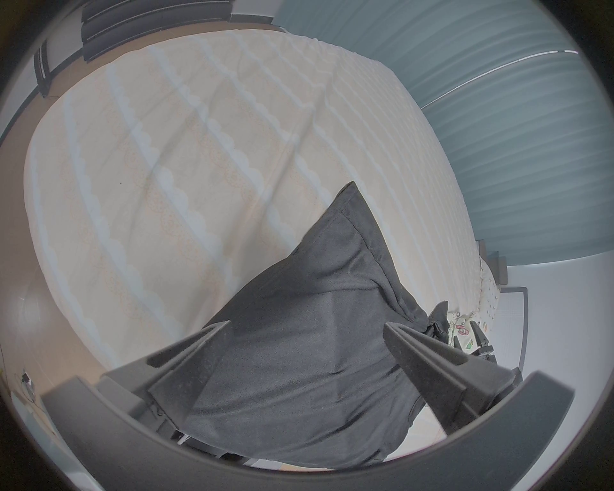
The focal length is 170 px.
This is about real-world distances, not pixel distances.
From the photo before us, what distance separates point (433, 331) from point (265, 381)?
415mm

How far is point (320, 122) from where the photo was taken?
0.741ft

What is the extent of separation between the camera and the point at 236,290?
0.143 m

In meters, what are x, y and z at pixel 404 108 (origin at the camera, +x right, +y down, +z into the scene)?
(0.402, -0.561, 0.491)

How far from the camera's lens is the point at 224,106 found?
0.507 feet

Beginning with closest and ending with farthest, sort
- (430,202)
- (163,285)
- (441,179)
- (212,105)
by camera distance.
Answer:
(163,285), (212,105), (430,202), (441,179)

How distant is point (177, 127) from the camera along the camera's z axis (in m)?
0.125

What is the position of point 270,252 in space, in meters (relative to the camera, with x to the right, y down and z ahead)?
(-0.036, 0.007, 0.165)

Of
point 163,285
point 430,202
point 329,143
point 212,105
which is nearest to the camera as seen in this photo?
point 163,285

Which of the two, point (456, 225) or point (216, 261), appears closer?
point (216, 261)

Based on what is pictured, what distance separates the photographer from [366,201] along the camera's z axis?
0.247 metres

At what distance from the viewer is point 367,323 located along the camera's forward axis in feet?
0.694

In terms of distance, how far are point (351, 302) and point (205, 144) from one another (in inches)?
9.86

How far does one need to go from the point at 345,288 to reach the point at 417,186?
36.5cm

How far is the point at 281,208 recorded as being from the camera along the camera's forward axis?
17.7 centimetres

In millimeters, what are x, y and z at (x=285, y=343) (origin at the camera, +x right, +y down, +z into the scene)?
(-21, 101, 154)

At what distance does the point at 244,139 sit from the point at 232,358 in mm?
231

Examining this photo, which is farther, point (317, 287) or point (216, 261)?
point (317, 287)

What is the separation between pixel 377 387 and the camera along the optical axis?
0.214 metres

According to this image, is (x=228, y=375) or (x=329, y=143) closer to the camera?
(x=228, y=375)

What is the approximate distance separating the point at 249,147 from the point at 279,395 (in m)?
0.279

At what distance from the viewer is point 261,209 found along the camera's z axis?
0.539ft
